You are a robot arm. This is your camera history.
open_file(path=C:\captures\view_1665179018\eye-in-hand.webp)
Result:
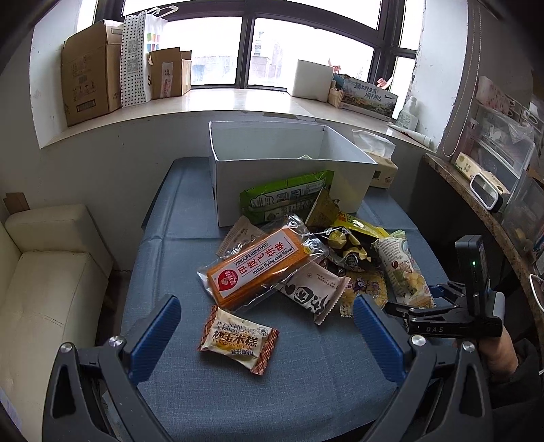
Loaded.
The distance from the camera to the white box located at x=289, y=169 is 11.6in.
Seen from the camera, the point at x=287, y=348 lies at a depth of 8.6in.
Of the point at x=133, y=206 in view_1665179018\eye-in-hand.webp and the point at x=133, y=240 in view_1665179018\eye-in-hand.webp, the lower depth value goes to the point at x=133, y=206 in view_1665179018\eye-in-hand.webp.
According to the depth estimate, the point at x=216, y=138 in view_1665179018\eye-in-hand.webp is 16.4in from the camera.
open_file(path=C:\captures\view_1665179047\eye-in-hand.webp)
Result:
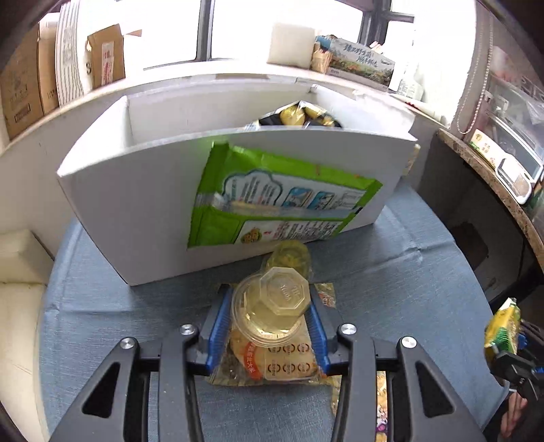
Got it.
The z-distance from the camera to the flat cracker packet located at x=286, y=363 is 4.7in.
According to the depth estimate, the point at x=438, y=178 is 22.8in from the camera.
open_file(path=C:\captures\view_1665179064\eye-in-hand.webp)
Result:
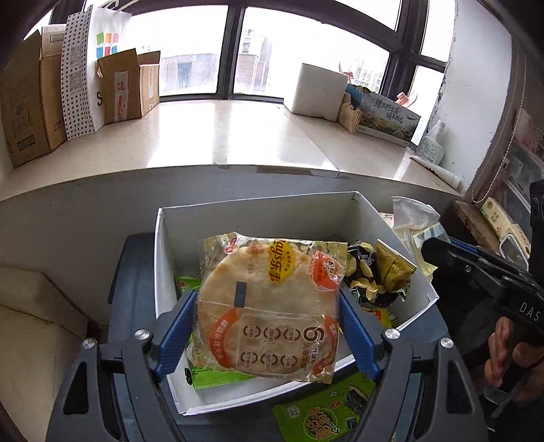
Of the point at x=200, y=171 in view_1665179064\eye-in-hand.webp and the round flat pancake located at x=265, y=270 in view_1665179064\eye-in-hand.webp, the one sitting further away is the point at x=200, y=171 in view_1665179064\eye-in-hand.webp.
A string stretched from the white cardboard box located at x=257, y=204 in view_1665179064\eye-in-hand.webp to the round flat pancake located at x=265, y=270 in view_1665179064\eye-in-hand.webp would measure 6.4in.
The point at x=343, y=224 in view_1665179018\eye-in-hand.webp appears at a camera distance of 13.1in.
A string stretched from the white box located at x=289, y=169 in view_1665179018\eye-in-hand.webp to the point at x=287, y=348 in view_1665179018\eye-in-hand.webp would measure 9.5in.
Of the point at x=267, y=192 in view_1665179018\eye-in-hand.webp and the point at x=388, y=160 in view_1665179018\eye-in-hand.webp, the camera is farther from the point at x=388, y=160 in view_1665179018\eye-in-hand.webp.
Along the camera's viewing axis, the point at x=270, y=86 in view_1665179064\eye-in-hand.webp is 26.4in out.
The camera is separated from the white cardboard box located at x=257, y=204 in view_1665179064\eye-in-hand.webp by 10.2in.
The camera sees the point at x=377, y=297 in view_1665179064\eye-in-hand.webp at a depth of 8.7in.
